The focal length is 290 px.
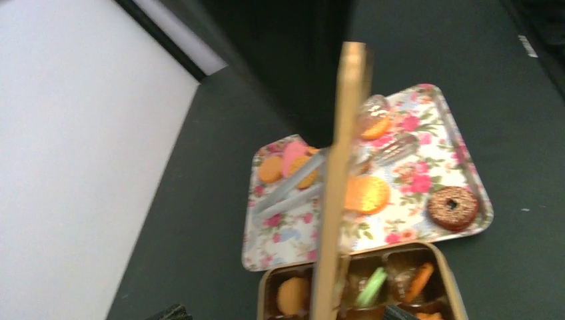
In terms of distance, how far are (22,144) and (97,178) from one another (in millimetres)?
133

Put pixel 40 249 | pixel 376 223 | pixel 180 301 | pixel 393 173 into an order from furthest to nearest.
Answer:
pixel 40 249 > pixel 180 301 > pixel 393 173 > pixel 376 223

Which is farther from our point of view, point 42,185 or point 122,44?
point 122,44

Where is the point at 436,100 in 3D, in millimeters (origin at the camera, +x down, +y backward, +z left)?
(-79, -371, -194)

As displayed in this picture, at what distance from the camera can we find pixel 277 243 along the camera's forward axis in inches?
15.53

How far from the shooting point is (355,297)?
270 mm

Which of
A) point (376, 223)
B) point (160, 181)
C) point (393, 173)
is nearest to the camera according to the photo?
point (376, 223)

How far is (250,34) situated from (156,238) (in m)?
0.566

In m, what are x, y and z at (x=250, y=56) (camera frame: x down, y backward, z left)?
(-0.032, -0.089, 0.010)

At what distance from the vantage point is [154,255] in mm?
538

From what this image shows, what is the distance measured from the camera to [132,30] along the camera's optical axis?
0.744 meters

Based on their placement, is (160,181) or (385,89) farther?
(160,181)

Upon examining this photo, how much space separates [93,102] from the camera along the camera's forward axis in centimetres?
61.6

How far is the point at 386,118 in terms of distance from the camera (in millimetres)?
394

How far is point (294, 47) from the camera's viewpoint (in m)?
0.093

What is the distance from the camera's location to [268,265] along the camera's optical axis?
0.382 metres

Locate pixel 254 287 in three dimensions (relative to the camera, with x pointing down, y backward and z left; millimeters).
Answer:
(165, -382, 41)

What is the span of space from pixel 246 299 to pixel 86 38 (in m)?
0.649

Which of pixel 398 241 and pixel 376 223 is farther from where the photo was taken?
pixel 376 223

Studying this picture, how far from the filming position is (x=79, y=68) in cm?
60.6

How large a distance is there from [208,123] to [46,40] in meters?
0.346

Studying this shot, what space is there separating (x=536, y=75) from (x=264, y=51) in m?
0.379
